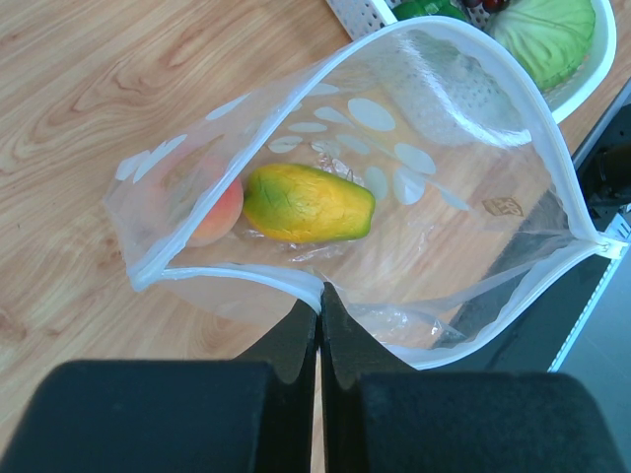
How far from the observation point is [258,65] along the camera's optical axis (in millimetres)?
352

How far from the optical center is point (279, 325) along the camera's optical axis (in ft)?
0.33

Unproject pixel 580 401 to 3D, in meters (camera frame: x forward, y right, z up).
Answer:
(0.031, 0.021, -0.013)

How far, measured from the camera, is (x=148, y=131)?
319mm

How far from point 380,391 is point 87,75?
14.48 inches

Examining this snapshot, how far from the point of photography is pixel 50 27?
303 mm

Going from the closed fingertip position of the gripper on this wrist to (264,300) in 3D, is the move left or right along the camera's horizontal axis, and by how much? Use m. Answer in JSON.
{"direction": "left", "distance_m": 0.049}

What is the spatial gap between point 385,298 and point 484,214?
148 mm

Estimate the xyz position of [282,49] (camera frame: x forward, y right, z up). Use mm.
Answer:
(361, -37, 179)

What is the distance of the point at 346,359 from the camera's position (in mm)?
78

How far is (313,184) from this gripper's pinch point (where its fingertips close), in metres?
0.15

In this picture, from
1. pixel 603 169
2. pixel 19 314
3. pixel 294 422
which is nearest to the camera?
pixel 294 422

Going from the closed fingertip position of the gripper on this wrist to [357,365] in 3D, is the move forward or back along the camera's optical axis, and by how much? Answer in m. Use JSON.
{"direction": "back", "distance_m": 0.074}

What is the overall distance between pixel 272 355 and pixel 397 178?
1.074 ft

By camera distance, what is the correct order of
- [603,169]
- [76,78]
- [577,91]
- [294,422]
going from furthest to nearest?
1. [603,169]
2. [577,91]
3. [76,78]
4. [294,422]

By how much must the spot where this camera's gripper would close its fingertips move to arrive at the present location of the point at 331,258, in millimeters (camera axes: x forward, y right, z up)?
(209, 10, 3)

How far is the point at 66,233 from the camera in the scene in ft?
0.96

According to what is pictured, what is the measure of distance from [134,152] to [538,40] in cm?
37.3

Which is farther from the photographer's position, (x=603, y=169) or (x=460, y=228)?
(x=603, y=169)

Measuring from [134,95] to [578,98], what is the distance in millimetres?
395

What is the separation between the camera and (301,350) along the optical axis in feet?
0.27

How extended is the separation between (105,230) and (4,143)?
95 millimetres

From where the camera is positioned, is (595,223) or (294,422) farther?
(595,223)

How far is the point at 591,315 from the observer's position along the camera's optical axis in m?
0.45

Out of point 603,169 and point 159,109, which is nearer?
point 159,109

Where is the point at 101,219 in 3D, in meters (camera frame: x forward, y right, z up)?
(0.302, -0.175, 0.016)

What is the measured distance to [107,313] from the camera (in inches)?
11.74
